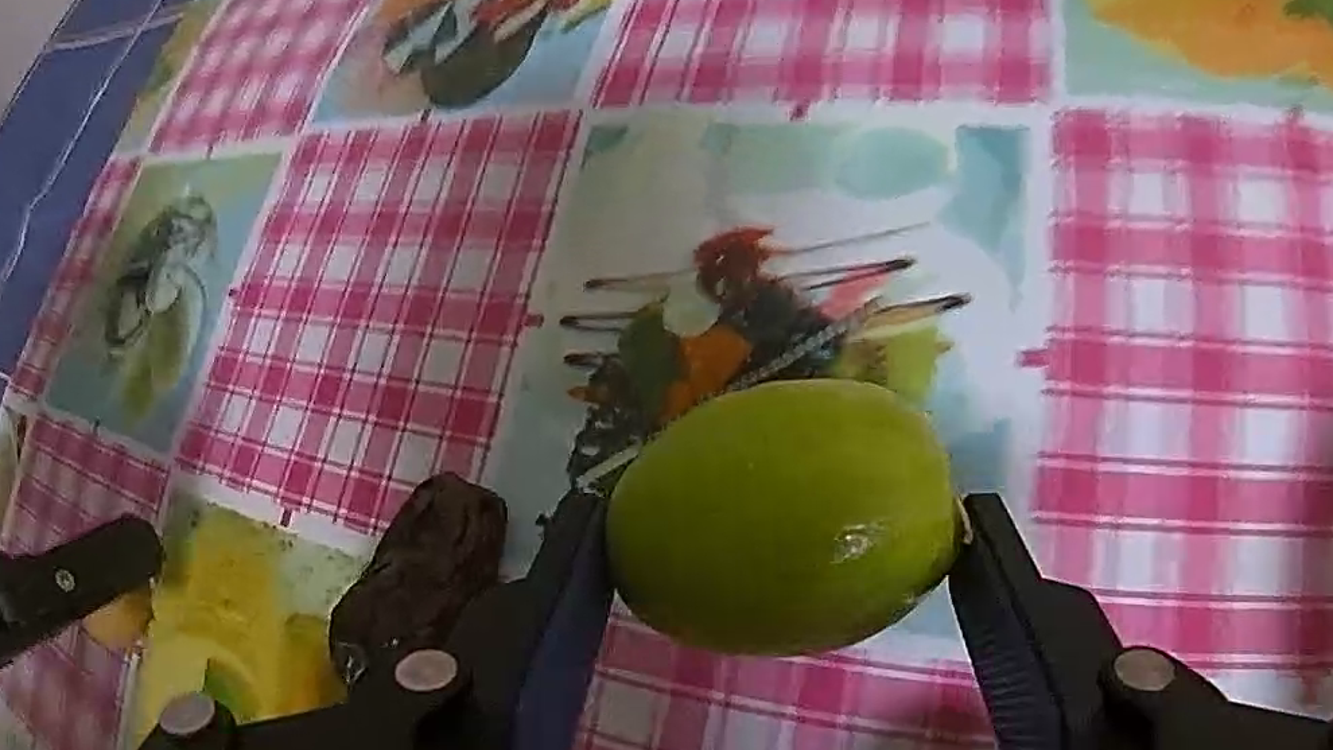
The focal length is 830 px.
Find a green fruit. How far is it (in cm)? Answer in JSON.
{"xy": [789, 516], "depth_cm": 9.9}
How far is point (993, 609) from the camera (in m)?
0.095
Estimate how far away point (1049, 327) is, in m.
0.169
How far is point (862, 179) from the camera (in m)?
0.195
